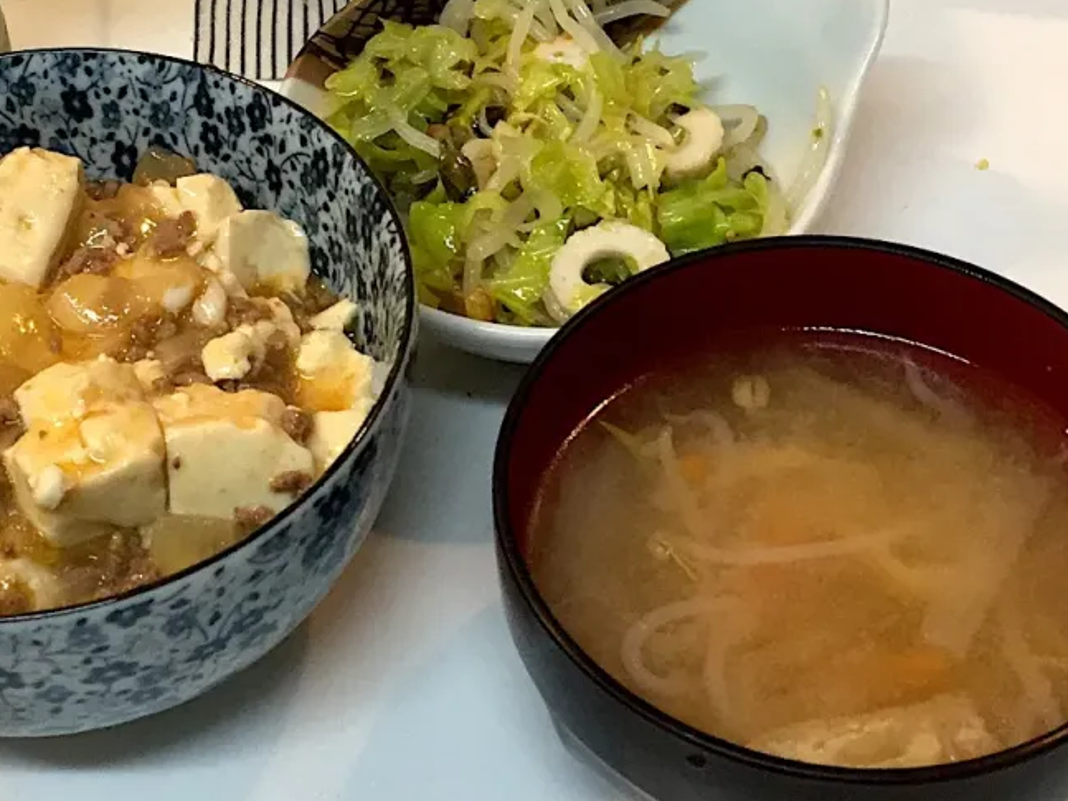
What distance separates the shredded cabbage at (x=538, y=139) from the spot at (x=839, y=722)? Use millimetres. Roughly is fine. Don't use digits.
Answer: one hundred fifty millimetres
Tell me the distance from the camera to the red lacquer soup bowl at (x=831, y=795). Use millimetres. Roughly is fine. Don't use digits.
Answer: four hundred forty-nine millimetres
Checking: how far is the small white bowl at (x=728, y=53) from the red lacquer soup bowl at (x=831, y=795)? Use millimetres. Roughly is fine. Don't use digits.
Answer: two hundred four millimetres
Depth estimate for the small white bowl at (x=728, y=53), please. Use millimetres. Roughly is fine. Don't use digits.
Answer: six hundred ten millimetres
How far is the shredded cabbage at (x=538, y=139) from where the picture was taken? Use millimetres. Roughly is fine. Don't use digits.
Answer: five hundred eighty-three millimetres
